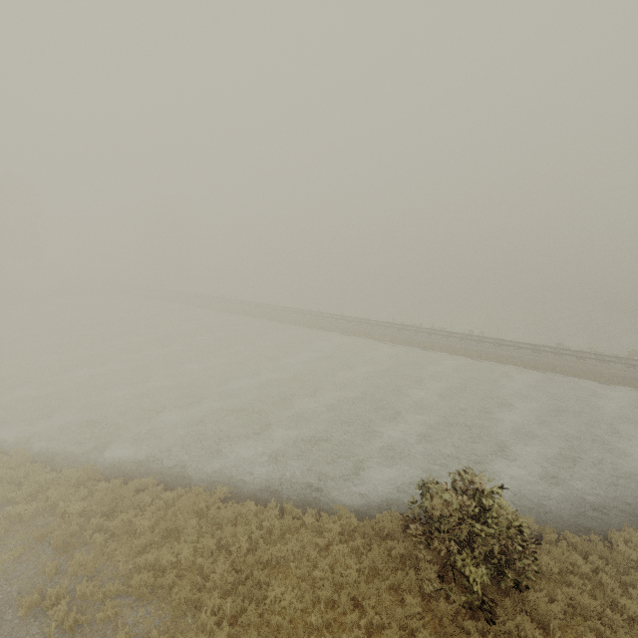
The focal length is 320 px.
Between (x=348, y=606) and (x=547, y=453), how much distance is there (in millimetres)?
12014

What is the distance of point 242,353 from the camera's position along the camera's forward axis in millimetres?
27484

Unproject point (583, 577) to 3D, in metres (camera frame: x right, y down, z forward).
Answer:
(7.34, 7.17, 8.84)

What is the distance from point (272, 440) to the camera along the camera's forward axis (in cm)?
1519

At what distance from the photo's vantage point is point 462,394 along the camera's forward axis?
20.5 metres

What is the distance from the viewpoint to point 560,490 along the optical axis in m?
12.3

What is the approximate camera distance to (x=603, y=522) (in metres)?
10.8

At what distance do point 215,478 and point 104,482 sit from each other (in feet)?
12.7

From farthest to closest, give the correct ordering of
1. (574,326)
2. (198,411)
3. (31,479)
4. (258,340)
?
(574,326) → (258,340) → (198,411) → (31,479)

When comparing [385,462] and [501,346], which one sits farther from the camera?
[501,346]

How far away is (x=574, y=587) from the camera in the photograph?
335 inches

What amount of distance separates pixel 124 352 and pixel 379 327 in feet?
76.6

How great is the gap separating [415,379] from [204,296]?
34898 millimetres

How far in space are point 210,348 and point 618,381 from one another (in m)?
31.3

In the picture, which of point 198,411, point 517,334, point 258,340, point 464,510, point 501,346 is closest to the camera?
point 464,510

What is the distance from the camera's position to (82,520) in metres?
10.0

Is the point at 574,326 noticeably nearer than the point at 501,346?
No

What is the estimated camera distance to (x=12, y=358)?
24.6 meters

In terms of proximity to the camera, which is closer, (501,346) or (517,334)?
(501,346)
